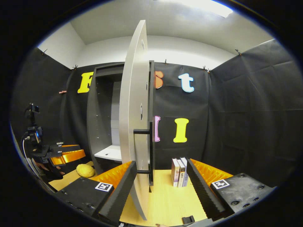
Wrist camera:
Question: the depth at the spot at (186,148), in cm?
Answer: Approx. 96.5cm.

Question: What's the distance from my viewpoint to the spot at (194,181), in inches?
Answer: Approx. 3.4in.

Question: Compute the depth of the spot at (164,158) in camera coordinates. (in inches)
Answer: Approx. 37.8in.

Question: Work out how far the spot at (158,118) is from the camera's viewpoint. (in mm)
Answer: Approx. 989mm.

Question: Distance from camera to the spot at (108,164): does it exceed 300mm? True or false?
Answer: True.

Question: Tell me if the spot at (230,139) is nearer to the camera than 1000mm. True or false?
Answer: True.

